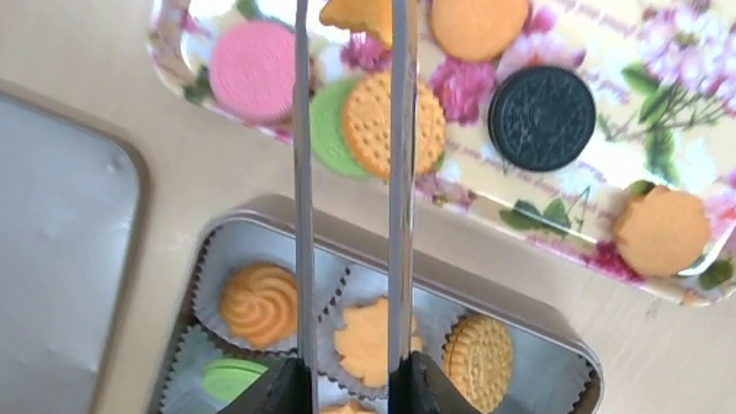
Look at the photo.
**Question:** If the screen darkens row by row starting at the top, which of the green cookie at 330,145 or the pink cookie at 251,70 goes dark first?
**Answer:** The pink cookie.

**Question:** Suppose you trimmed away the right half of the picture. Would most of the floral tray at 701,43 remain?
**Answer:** No.

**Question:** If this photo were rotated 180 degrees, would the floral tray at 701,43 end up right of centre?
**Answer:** No.

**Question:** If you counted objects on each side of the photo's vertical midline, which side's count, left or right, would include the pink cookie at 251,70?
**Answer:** Left.

